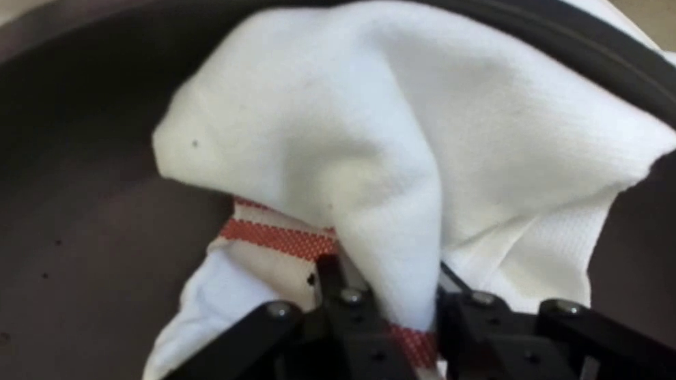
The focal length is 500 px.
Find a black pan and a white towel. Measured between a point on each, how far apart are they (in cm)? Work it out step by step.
Black pan: pixel (51, 348), depth ~ 17.4 cm
White towel: pixel (352, 110), depth ~ 12.8 cm
Offset across the image ~ 12.2 cm
Depth offset = 17.4 - 12.8 = 4.6 cm
Total distance = sqrt(offset across the image**2 + depth offset**2) = sqrt(12.2**2 + 4.6**2) = 13.0 cm
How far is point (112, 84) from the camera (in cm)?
14.0
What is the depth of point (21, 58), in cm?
11.7
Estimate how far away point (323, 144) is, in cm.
13.5
